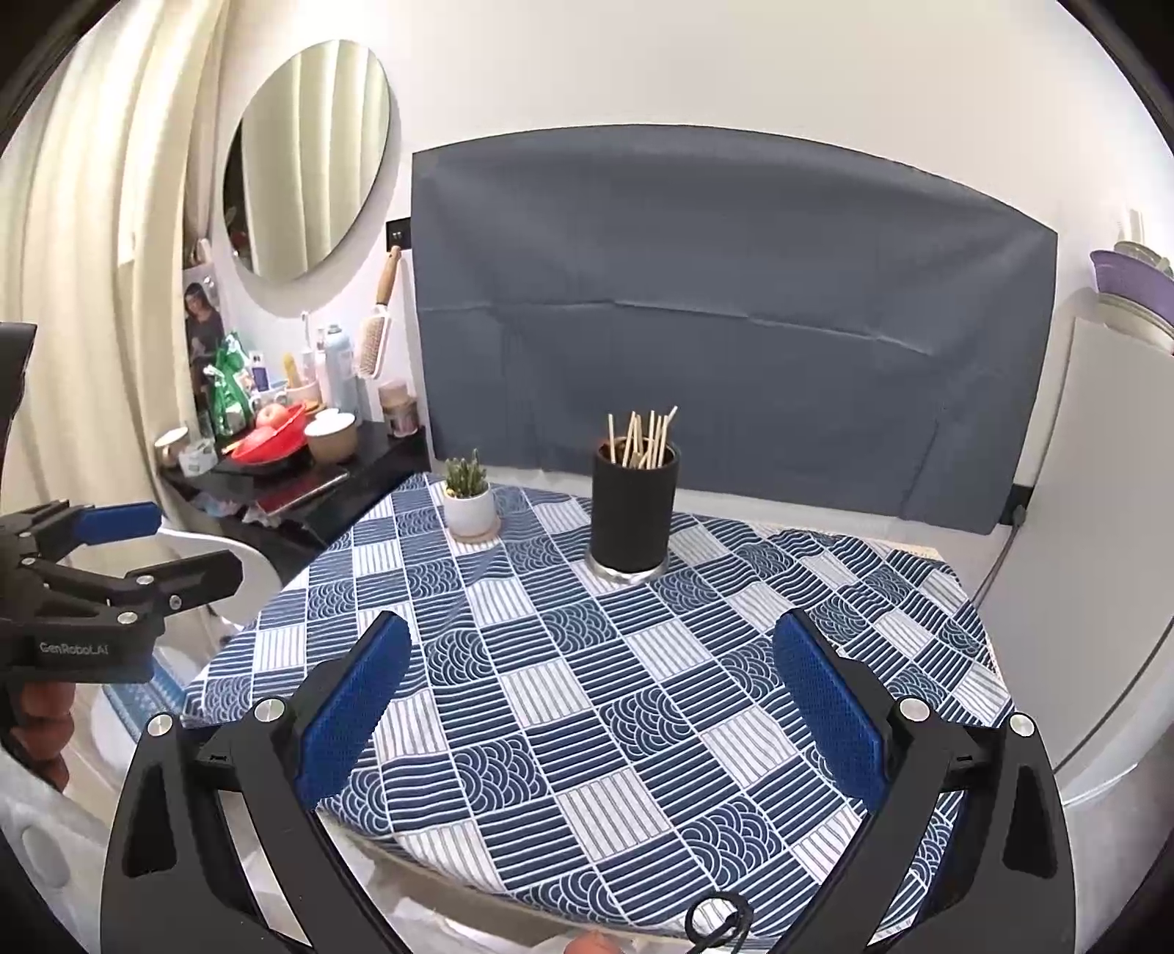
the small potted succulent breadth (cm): 6.9
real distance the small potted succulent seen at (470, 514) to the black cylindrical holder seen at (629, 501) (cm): 23.4
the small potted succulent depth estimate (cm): 63.0
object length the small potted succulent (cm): 11.6
